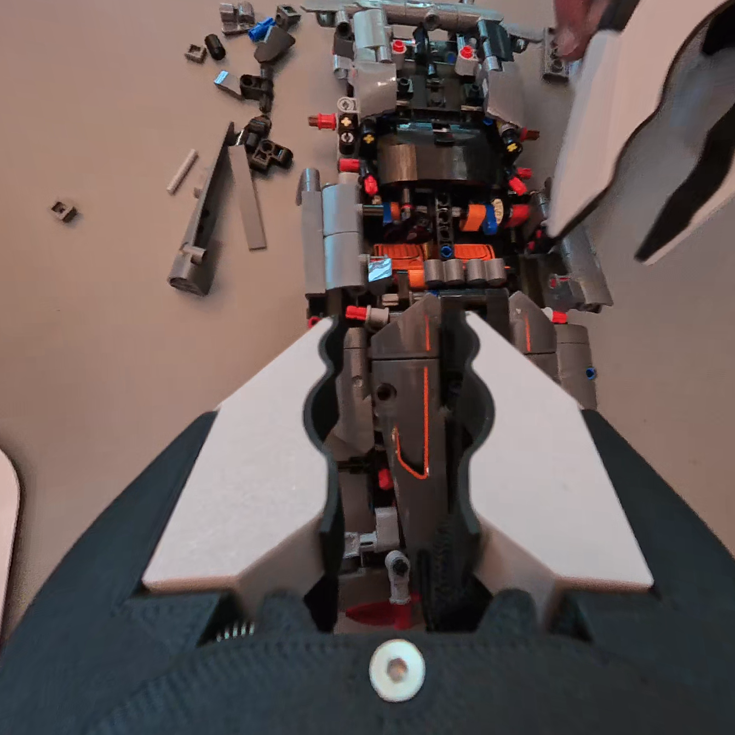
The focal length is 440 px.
Operator: Between the long dark grey beam at x=199, y=231 and the Lego vehicle model at x=435, y=202, how far is it (cm)? Roughly is fine.
Robot: 11
Operator: Of the spot at pixel x=449, y=331 and the grey table at x=46, y=339, which sits deeper in the scene?
Robot: grey table at x=46, y=339
Operator: How far off is the Lego vehicle model at x=435, y=202 from whoever took this picture (cm)? Roughly is fine.
Robot: 19
Operator: Verify: the spot at pixel x=381, y=187 has smaller depth from the camera than the spot at pixel x=270, y=212. Answer yes or no.
Robot: yes
Operator: So is the long dark grey beam at x=199, y=231 further from the camera than 9 centimeters, would you say? Answer yes or no.
Robot: yes
Operator: Is the spot at pixel x=492, y=461 further away from the camera than the spot at pixel x=37, y=465? Answer yes or no.
Robot: no
Operator: Let me know the depth of the spot at pixel x=209, y=295. (in cm) Roughly is fine.
Robot: 21
Operator: Along the viewing direction, how far away is the spot at pixel x=394, y=199 (cm)? Roughly is fine.
Robot: 19
